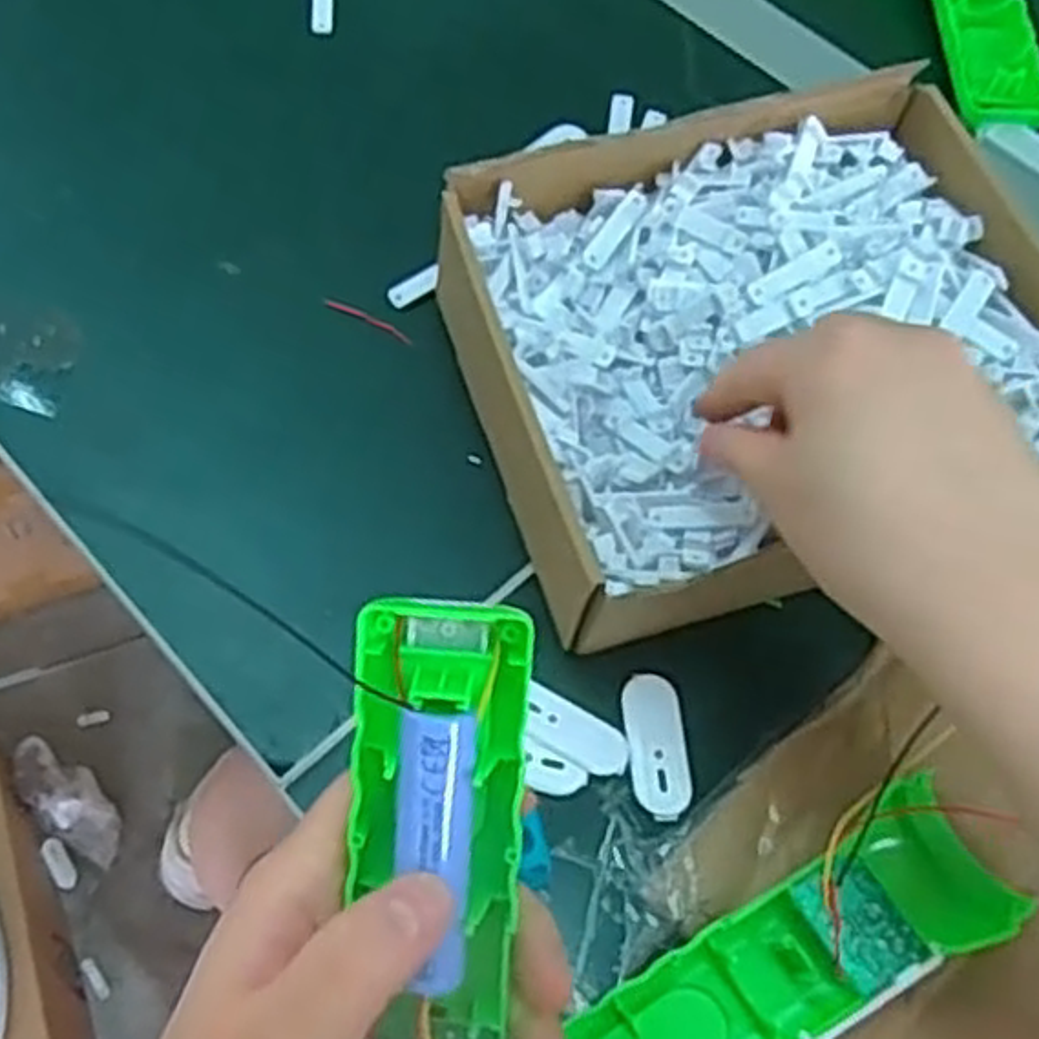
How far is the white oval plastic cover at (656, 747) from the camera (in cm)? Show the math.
Edge pixels: (647, 673), (667, 821)
Real span ≈ 5.3 cm
Span in the image = √((667 - 647)² + (821 - 673)²) = 149 px
Focal length ≈ 1160 px
Distance = focal length × real span / span in the image = 1160 × 5.3 / 149 = 41.3 cm
